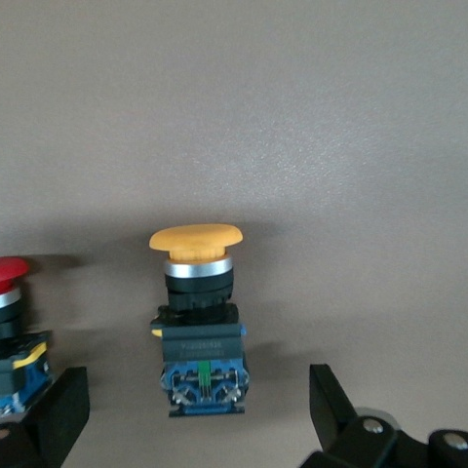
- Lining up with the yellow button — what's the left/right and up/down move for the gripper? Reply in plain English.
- The move is 0.1 centimetres left and 5.7 centimetres up.
